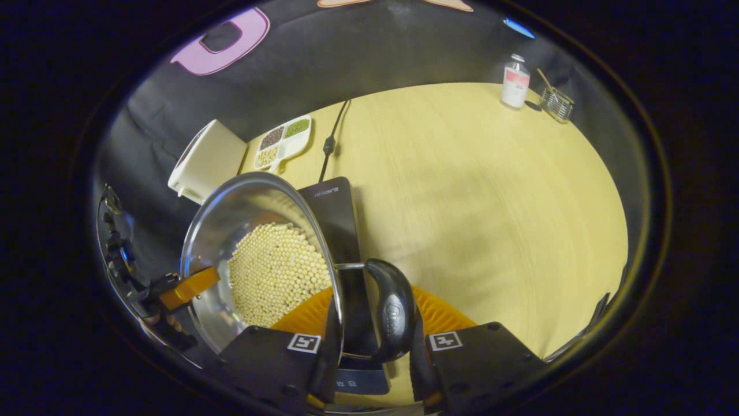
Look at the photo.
The distance from the camera to the spot at pixel [340, 75] minus the distance to the spot at pixel [480, 197] comes out to 0.128 m.
The straight-line distance between the pot @ [231, 214] and the spot at pixel [458, 224] is 0.297 m.
The camera depth at the spot at pixel [458, 224] is 0.198 m.
Measured from the camera, the pot @ [231, 214] is 0.206 m away.
The z-distance from the camera to the spot at pixel [276, 317] is 0.181 m.
Of the spot at pixel [223, 285] and the spot at pixel [346, 87], the one nearer the lens is the spot at pixel [223, 285].
